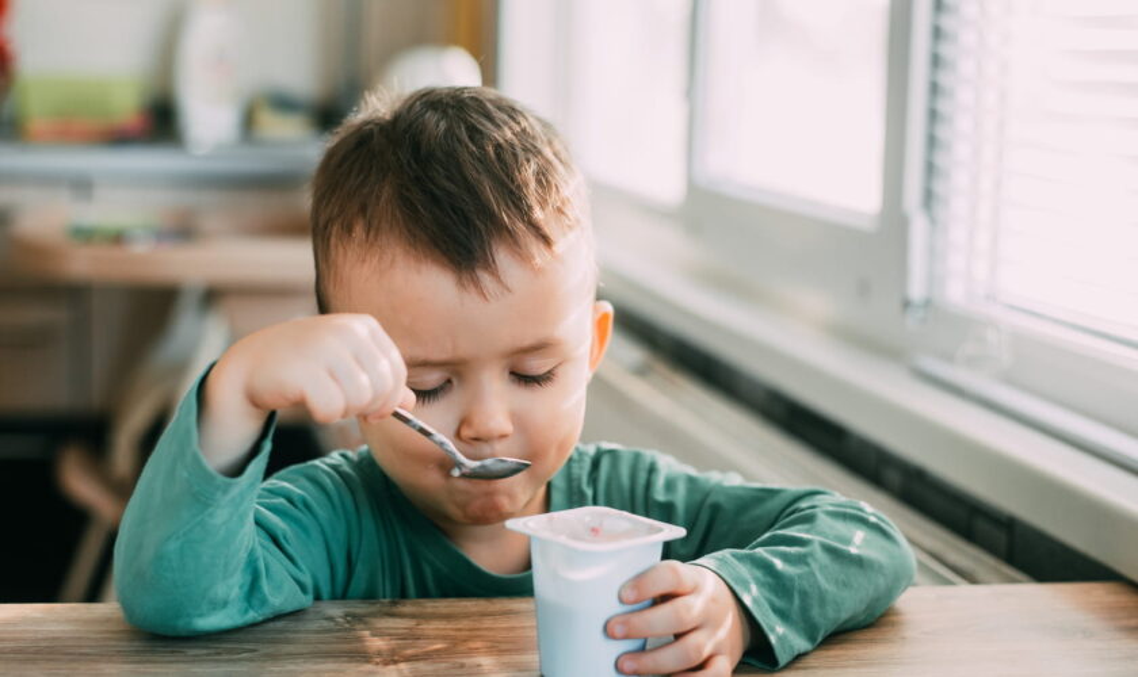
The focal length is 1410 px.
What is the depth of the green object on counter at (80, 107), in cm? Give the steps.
Endpoints: (17, 107), (146, 107)
Actual size: about 36.5 cm
Apparent size = 146 - 17 = 129 px
Distance from the camera = focal length * actual size / apparent size = 1410 * 36.5 / 129 = 399.0 cm
